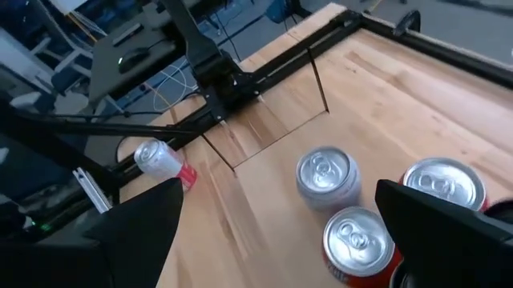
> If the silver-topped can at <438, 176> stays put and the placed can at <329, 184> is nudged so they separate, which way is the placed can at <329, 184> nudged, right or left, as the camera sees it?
left
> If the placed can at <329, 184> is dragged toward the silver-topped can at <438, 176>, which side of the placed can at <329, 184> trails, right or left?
left
